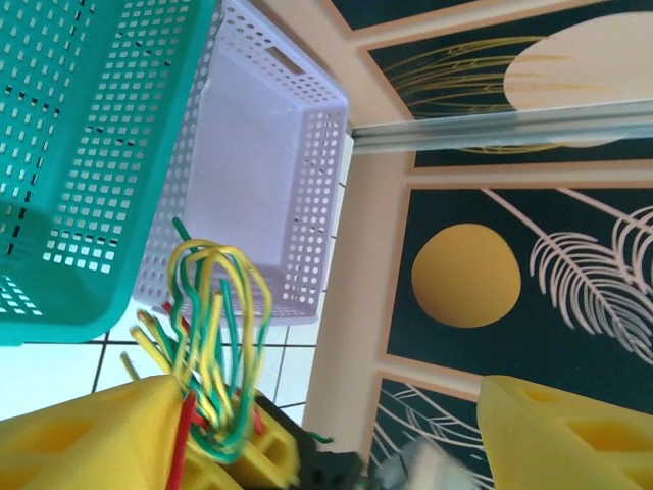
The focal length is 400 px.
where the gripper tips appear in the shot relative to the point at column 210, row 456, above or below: above
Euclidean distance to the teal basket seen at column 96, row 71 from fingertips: 39 centimeters
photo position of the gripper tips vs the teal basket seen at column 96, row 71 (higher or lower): lower
